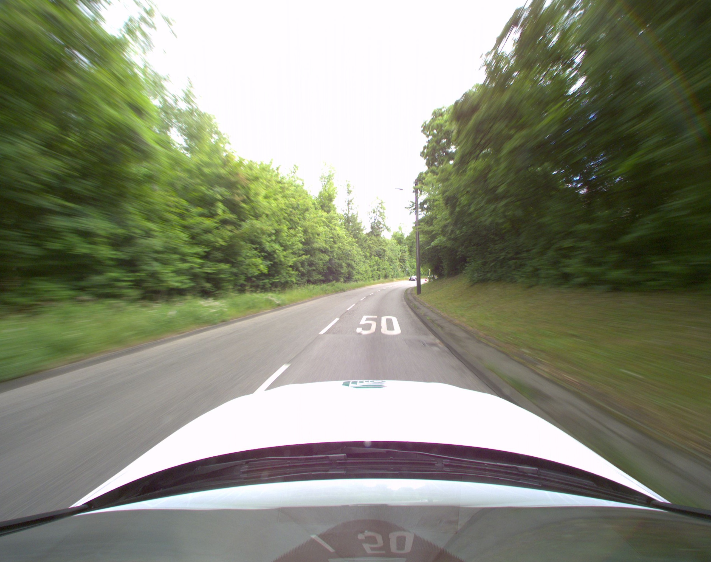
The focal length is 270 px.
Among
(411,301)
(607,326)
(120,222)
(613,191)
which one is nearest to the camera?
(607,326)

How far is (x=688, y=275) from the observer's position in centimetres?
459

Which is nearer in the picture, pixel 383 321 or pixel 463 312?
pixel 463 312

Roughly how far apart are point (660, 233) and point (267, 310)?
40.3ft

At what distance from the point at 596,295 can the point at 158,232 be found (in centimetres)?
1195

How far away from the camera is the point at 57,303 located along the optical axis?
19.7 ft

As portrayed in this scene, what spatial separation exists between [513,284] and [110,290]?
13121 mm

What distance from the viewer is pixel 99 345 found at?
5004 millimetres

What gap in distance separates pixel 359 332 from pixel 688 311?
648 centimetres

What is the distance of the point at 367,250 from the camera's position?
55.0 metres

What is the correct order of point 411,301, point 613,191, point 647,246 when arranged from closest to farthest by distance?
1. point 647,246
2. point 613,191
3. point 411,301

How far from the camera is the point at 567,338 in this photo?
4.77 m

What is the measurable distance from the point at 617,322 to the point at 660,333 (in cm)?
79

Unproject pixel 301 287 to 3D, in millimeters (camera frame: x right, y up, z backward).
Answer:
(-5193, -699, -23600)

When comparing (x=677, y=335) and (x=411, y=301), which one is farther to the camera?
(x=411, y=301)

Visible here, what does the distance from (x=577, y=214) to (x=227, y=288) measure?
13.4 meters

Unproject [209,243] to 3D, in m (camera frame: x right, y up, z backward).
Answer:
(-6.15, 1.44, -10.86)

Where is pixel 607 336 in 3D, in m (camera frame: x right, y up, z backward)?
(4.05, -0.92, -4.36)

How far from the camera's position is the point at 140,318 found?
20.6 feet

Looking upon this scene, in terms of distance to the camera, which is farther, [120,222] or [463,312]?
[463,312]

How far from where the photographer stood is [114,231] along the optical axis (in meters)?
6.65

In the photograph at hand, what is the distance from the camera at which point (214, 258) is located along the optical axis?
12.8m

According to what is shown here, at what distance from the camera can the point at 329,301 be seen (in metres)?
18.7
